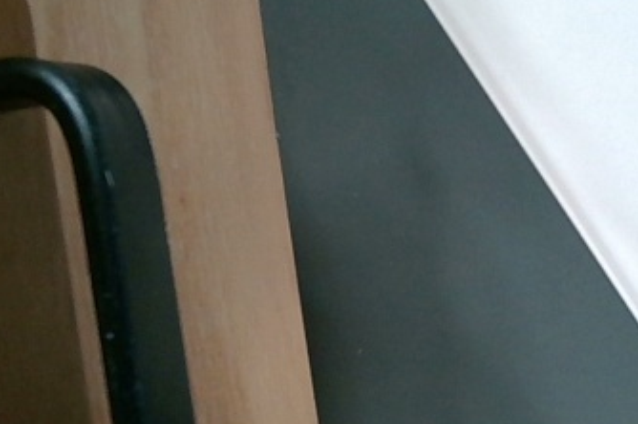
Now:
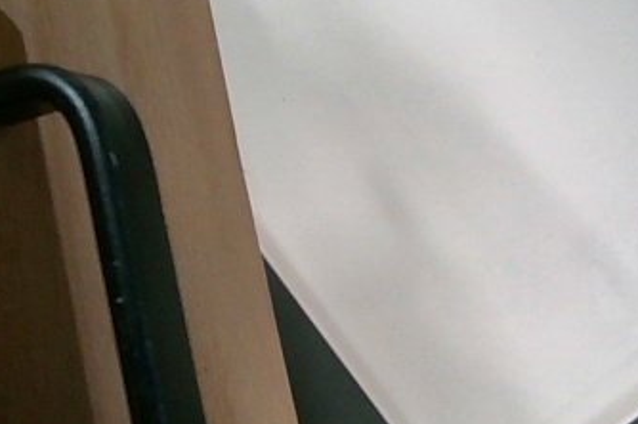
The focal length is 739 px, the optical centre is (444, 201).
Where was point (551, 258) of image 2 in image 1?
out of view
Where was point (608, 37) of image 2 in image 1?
out of view
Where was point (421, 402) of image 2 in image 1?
out of view
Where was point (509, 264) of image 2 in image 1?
out of view
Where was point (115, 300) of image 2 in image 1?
on the gripper
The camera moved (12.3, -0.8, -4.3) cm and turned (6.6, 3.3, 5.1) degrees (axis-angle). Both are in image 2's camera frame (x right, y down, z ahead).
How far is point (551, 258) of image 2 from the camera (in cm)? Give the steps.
Match in image 1: out of view, so can't triangulate
Depth ≈ 37.2 cm
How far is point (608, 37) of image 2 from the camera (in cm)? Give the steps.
Match in image 1: out of view, so can't triangulate
Depth ≈ 36.2 cm
